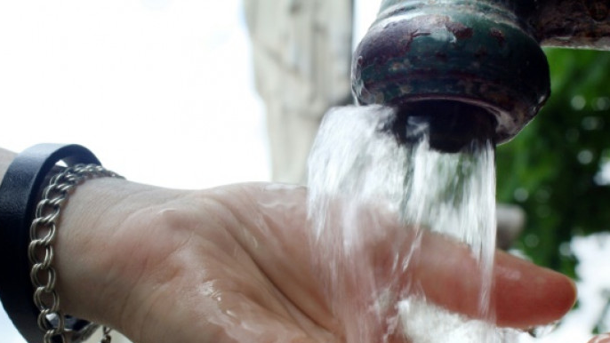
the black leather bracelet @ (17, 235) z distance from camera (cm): 38.8
